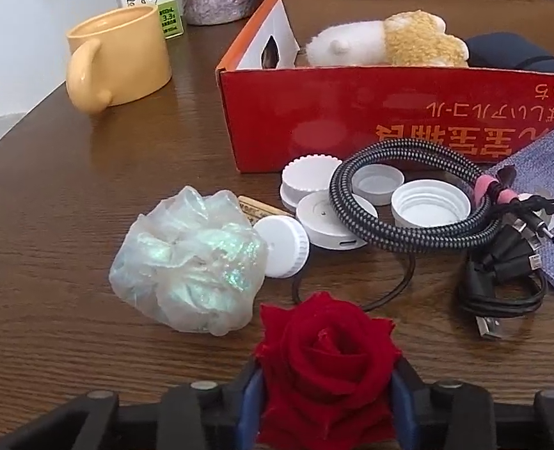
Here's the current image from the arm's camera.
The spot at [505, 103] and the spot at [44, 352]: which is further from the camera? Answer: The spot at [505, 103]
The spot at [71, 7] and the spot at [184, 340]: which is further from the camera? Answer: The spot at [71, 7]
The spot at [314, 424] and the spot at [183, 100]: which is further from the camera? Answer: The spot at [183, 100]
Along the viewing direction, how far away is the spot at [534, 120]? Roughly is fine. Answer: Approx. 10 inches
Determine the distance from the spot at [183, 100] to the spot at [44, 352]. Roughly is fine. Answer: Approx. 11 inches
